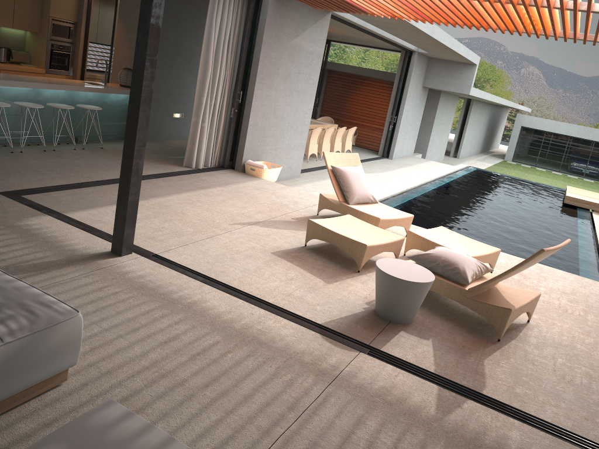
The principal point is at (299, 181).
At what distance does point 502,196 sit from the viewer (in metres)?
13.1

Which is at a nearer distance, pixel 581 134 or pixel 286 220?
pixel 286 220

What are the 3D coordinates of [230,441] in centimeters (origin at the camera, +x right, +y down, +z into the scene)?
(-32, 123, 244)

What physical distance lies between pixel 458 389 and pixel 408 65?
1333 cm

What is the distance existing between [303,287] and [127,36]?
22.4ft

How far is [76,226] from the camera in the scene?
4705 mm

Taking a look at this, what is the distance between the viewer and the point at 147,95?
13.2ft

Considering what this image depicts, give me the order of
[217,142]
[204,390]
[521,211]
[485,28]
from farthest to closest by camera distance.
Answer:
[521,211] → [217,142] → [485,28] → [204,390]

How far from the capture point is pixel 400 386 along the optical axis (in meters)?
3.15

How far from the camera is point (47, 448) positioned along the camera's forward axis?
188cm

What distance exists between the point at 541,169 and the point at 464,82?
15868 mm

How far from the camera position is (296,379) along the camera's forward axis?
3.03 meters

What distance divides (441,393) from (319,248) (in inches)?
97.0

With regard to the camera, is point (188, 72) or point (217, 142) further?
point (188, 72)

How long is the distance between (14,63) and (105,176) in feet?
14.9

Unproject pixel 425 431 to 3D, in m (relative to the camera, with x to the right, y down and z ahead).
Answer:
(0.68, 1.35, 2.78)

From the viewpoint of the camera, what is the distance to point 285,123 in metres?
9.34

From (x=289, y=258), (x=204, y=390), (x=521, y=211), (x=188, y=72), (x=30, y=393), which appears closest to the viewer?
(x=30, y=393)

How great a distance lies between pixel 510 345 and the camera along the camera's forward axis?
4.04 metres

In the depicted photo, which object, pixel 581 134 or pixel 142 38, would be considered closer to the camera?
pixel 142 38

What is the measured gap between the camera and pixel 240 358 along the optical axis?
3132 millimetres

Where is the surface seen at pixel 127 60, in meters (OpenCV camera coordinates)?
(-3.13, -2.19, 9.39)

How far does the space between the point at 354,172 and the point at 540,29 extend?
3.02 metres
